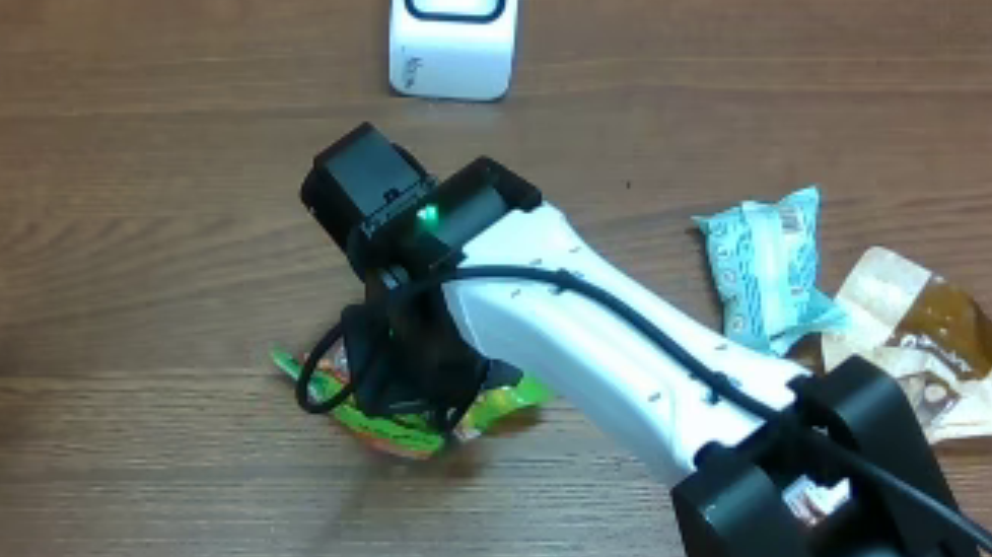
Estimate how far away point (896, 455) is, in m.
0.51
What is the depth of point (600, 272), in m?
0.60
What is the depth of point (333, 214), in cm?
75.3
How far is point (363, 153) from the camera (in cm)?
73.2
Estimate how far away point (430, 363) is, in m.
0.78
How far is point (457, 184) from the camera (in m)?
0.67
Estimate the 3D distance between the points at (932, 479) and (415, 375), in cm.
34.4
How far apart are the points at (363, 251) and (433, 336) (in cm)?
6.0
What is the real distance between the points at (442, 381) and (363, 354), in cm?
5.2
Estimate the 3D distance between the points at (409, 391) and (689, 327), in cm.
28.2
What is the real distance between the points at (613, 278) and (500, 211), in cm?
7.5
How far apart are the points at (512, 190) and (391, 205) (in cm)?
8.9
